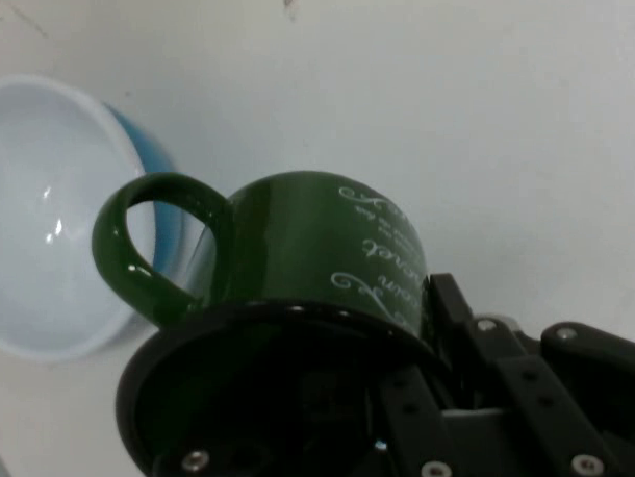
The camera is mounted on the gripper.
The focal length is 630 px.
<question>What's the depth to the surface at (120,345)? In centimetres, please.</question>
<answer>38.8 centimetres</answer>
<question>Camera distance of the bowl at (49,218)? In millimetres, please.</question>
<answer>377 millimetres</answer>
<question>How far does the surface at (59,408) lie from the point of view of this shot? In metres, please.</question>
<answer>0.411 metres</answer>
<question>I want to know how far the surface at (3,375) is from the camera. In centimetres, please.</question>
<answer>42.3 centimetres</answer>
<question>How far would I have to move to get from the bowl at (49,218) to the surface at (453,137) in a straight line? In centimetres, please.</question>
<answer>23.8 centimetres</answer>
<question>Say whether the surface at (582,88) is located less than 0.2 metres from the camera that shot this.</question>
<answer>no</answer>
